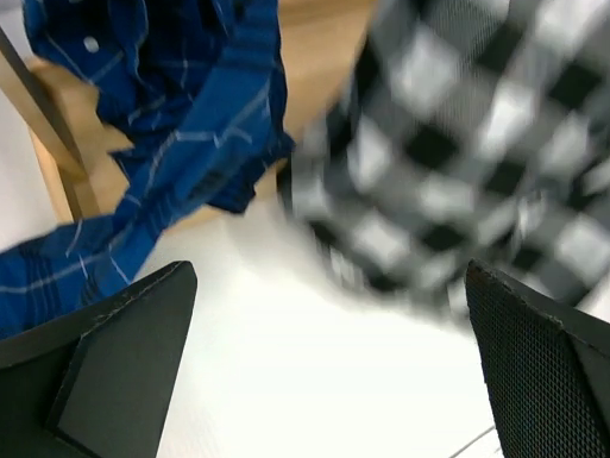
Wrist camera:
**Question:** How far off is pixel x=278, y=358 from whoever took this picture?
**Answer:** 0.467 m

**Question:** Checking: how far is pixel x=608, y=303 from my camera right now?
**Answer:** 0.522 m

**Question:** Give me the depth of pixel x=570, y=376.
**Answer:** 0.082 m

**Question:** What's the camera depth reading for pixel x=7, y=309?
**Answer:** 0.445 m

